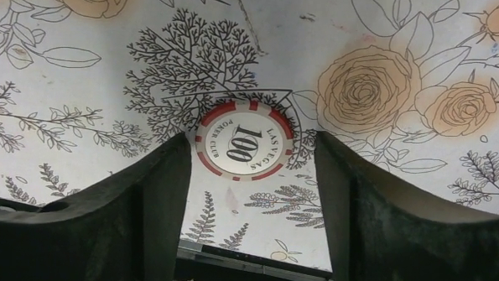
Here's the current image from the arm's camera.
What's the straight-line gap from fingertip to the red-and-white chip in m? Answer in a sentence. From the fingertips, the distance to the red-and-white chip comes to 0.004 meters.
